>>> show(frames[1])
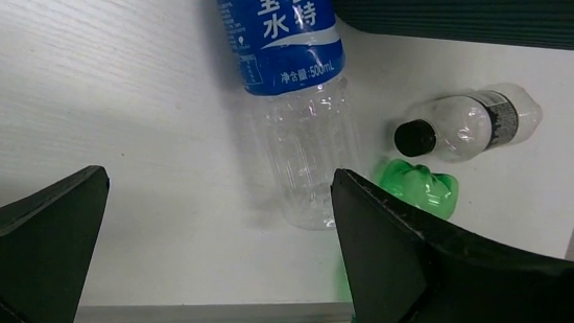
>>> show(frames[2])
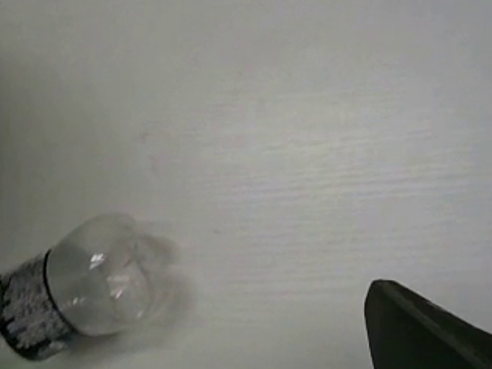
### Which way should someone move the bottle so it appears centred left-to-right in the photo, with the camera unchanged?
right

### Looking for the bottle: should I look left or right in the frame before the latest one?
right

